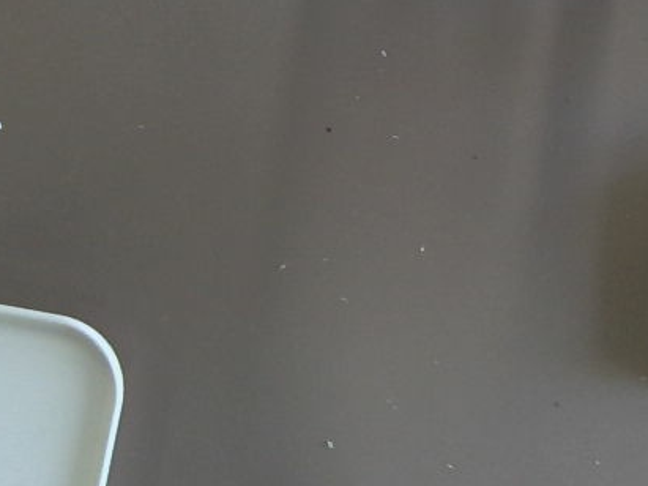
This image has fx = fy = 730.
[request] Distance of the spot at column 541, row 338 from camera < 15 centimetres?
Options: Yes | No
[reply] No
[request] The spot at column 212, row 97 from the spot at column 554, row 163, distance?
Options: 16 centimetres | 11 centimetres | 7 centimetres | 5 centimetres
[reply] 16 centimetres
[request] How far into the scene is the spot at column 212, row 97, counting from the camera?
Options: 16 centimetres | 34 centimetres
[reply] 34 centimetres
